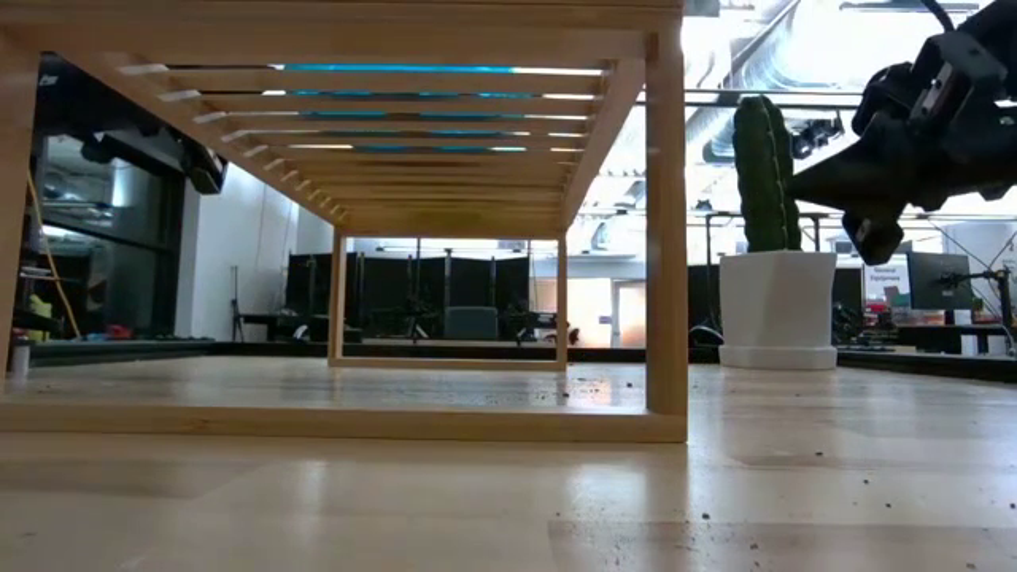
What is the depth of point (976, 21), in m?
0.389
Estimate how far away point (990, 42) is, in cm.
38.0
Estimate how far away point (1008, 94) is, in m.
0.386
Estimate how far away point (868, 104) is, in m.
0.426
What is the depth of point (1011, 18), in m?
0.367
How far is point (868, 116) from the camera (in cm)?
43.2
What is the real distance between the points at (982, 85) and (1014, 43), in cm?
12.0
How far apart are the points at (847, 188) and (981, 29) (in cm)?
15.8
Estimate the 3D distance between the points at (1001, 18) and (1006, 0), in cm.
1.1
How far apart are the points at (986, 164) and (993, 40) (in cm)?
10.0
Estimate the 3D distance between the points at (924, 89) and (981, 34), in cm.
5.9
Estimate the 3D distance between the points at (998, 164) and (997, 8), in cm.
11.8
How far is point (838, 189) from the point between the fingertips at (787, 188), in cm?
3.4
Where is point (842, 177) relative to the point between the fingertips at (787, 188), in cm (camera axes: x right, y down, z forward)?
2.9, -0.4, -2.2
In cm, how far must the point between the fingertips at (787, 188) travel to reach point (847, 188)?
4.0
